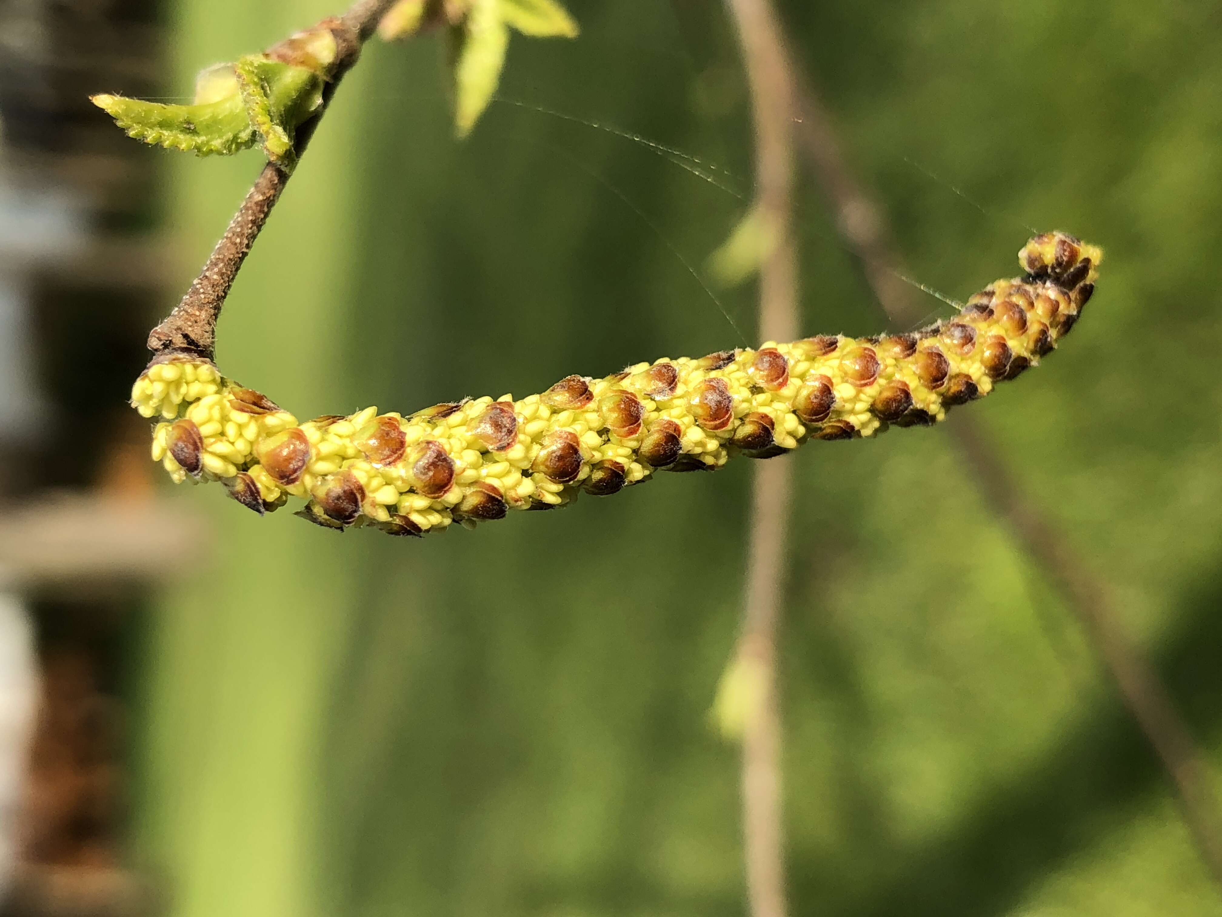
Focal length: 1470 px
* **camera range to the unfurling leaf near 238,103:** 8 centimeters
